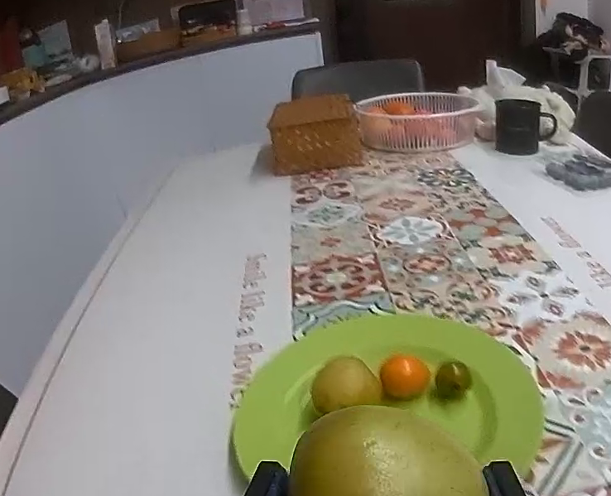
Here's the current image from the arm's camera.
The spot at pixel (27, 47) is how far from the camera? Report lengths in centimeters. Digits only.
194.7

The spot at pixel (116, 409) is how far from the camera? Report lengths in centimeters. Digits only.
41.9

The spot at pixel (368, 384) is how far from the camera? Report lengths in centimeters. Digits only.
33.6

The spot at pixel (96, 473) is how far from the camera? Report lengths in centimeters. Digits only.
35.3

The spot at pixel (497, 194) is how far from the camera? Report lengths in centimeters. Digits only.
71.2

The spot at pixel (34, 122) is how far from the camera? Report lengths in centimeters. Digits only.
138.6

